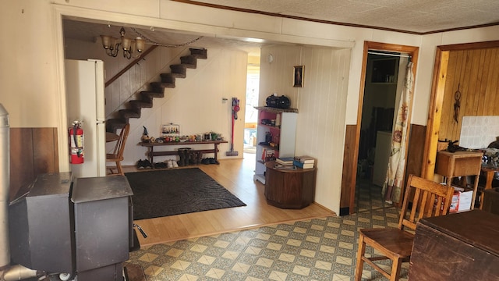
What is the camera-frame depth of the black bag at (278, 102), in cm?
506.2
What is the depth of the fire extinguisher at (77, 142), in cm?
273.2
